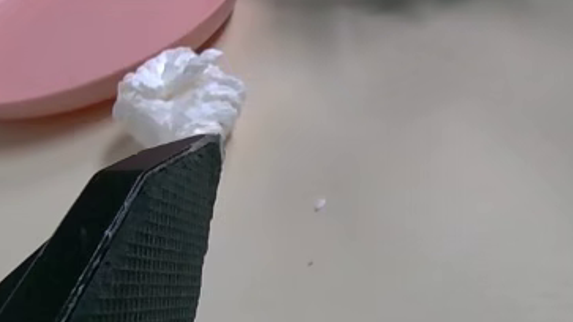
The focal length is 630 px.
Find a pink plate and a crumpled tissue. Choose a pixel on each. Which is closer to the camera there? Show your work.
Pink plate: pixel (70, 21), depth: about 37.6 cm
Crumpled tissue: pixel (180, 95), depth: about 26.8 cm
Comparison: 26.8 < 37.6
Closer: crumpled tissue
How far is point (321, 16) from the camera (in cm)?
34.9
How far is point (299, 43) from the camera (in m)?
0.33
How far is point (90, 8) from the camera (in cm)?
38.4
